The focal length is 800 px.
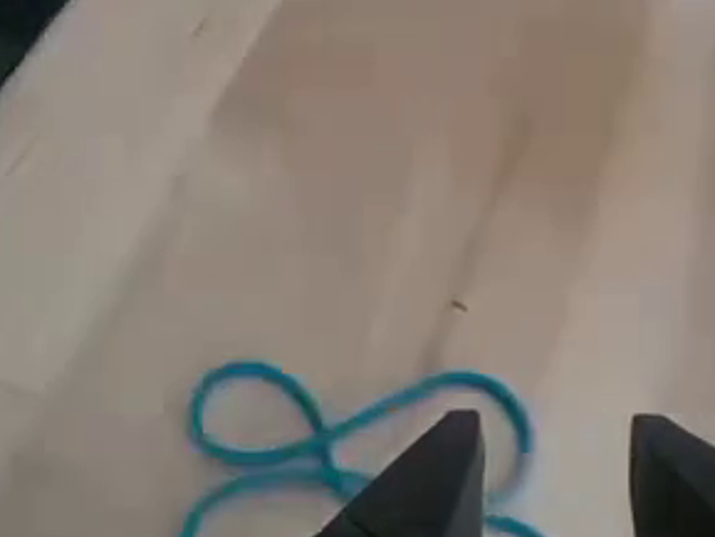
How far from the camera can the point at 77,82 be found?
197 millimetres

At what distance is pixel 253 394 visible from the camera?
165 mm

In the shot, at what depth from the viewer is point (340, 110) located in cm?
20.0

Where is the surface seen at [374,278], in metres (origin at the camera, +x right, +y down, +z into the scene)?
(0.004, 0.002, 0.180)

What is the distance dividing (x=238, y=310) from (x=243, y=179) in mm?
33

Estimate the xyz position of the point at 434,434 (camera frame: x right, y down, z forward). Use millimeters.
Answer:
(9, 20, 95)

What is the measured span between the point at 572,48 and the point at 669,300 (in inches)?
3.08

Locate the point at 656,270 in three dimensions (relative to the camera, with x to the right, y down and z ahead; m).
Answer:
(0.073, 0.000, 0.187)

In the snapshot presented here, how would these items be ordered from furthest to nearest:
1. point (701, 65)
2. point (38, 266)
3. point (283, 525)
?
point (701, 65) → point (38, 266) → point (283, 525)

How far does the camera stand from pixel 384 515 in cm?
7.3

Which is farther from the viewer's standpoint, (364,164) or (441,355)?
(364,164)

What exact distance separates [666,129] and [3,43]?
163 mm

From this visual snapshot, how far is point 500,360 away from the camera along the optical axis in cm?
17.3

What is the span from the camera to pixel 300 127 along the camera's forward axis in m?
0.197

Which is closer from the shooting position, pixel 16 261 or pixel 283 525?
pixel 283 525

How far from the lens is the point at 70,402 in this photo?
0.162 meters

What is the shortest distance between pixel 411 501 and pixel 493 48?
0.164 m

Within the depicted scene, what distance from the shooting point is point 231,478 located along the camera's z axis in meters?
0.157

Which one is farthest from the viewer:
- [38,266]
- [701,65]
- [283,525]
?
[701,65]

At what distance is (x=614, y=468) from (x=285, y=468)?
0.069 m

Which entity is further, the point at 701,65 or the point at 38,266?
the point at 701,65

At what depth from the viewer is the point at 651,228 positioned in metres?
0.192

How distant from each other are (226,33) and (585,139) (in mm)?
94
